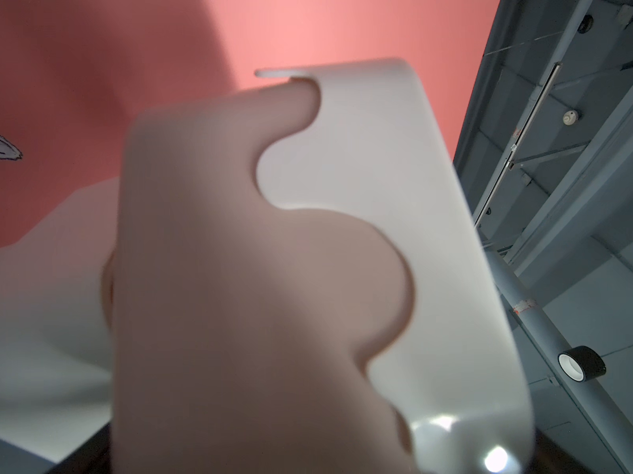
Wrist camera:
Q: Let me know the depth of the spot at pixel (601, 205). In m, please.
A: 1.881 meters
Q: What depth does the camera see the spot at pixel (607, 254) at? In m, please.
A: 2.153 meters
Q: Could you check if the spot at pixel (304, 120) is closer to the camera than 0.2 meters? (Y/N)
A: Y
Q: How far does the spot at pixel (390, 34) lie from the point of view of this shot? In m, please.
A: 0.360 meters
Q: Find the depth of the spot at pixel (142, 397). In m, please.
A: 0.063 meters
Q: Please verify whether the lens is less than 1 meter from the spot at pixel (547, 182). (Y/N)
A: N
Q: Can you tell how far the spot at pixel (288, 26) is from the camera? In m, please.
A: 0.321 meters
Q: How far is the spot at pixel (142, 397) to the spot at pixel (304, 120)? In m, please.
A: 0.075 meters
